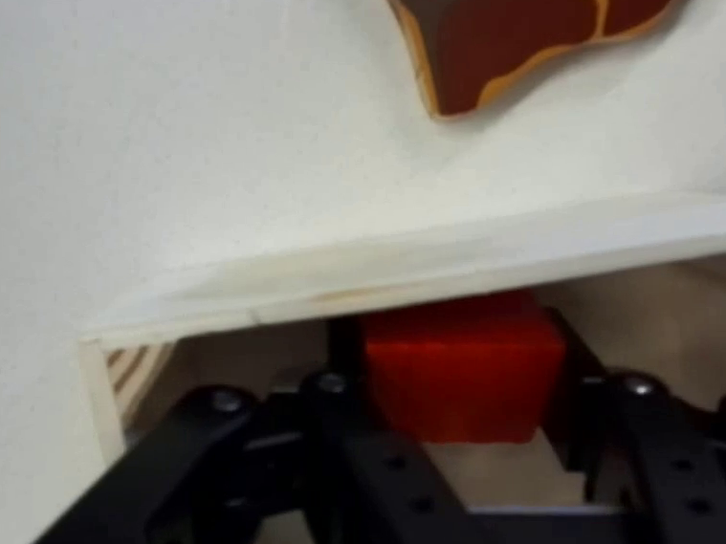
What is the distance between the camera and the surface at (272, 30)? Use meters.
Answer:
0.169 m from the camera.
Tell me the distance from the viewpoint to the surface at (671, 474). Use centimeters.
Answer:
I'd say 9.7 cm.
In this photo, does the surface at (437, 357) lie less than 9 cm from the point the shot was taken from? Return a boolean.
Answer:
false
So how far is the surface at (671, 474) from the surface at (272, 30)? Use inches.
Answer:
My estimate is 5.1 in.
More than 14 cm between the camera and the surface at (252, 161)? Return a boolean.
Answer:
true
